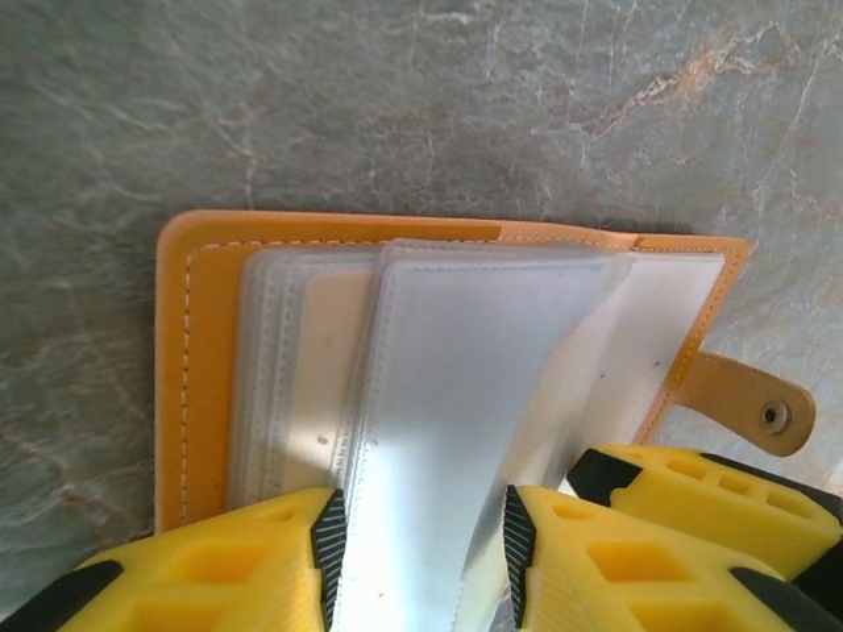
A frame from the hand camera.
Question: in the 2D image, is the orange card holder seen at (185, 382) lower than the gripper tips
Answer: no

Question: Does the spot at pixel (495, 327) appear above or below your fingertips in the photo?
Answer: above

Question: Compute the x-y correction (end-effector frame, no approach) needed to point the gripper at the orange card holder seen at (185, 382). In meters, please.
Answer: left 0.034, then up 0.031

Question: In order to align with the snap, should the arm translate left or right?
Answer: right

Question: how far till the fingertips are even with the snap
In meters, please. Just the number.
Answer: 0.046

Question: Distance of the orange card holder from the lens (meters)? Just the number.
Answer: 0.074

